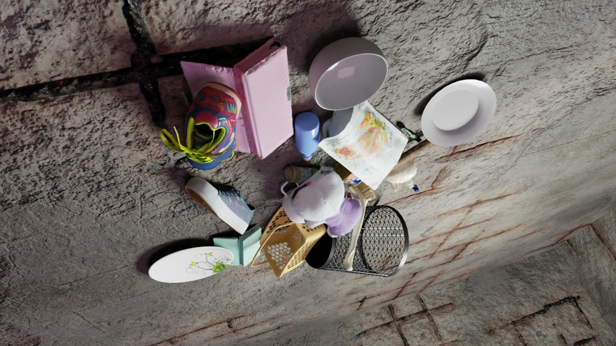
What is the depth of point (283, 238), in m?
1.115
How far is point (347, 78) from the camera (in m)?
0.708
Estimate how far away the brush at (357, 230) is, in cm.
111.8
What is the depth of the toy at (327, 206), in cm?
102.5
